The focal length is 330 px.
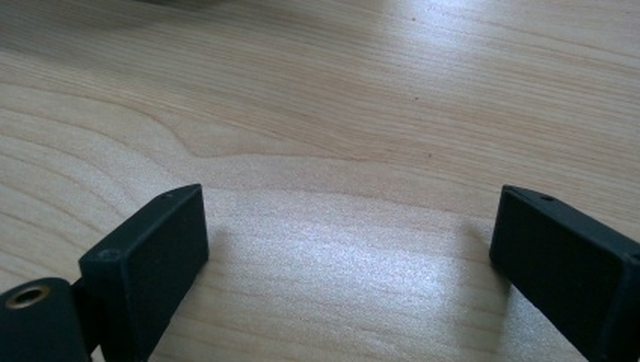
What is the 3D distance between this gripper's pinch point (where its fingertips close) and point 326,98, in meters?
0.044

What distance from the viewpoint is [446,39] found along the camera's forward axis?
5.65 inches

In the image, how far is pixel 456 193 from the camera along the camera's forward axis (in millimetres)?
110

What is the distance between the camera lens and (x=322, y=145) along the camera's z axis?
11.8 cm

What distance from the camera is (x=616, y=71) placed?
135 millimetres

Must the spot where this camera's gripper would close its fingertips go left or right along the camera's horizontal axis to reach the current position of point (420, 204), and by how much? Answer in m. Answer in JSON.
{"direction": "right", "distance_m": 0.024}

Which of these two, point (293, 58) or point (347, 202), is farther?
point (293, 58)

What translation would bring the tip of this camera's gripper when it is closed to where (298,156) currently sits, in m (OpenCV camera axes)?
(-0.016, -0.017, 0.004)

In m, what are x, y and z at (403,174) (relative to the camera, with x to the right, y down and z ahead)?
(0.029, -0.003, 0.113)

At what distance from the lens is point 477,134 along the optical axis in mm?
121

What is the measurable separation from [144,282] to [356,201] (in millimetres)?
67

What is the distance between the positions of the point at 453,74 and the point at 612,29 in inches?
3.17

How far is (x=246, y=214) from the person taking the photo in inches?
4.16

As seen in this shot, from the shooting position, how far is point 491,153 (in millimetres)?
117

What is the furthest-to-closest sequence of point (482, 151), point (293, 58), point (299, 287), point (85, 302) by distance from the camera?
point (293, 58) > point (482, 151) > point (299, 287) > point (85, 302)

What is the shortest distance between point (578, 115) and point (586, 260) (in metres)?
0.090

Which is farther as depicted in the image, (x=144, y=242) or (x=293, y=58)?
(x=293, y=58)

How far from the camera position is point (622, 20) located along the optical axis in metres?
0.149

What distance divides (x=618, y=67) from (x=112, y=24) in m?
0.222

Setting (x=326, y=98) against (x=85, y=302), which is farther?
(x=326, y=98)

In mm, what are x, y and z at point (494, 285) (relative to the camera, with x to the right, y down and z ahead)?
(52, 31, 95)

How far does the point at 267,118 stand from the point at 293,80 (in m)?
0.021

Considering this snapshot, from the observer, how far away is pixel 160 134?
12.0 centimetres

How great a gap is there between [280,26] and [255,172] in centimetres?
7.6

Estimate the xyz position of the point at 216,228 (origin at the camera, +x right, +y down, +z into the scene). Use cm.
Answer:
(-3.2, 1.5, 10.4)

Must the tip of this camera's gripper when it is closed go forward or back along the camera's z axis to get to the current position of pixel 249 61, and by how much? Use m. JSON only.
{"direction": "forward", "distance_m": 0.026}

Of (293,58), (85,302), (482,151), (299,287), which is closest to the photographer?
(85,302)
